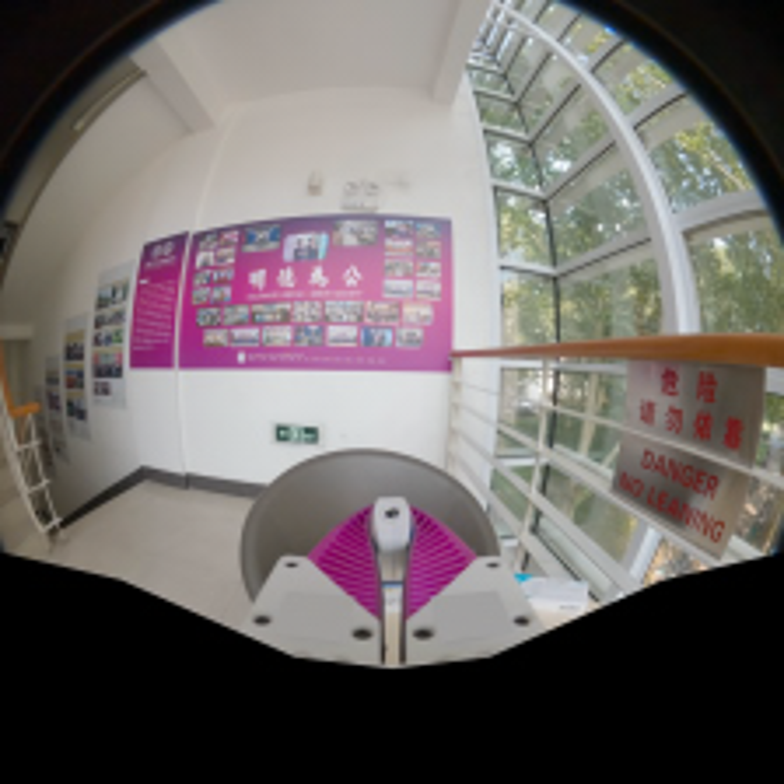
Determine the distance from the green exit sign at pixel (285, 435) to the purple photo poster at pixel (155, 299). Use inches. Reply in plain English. That's roughly 68.2 in.
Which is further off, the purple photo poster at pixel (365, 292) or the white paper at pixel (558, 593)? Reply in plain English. It's the purple photo poster.
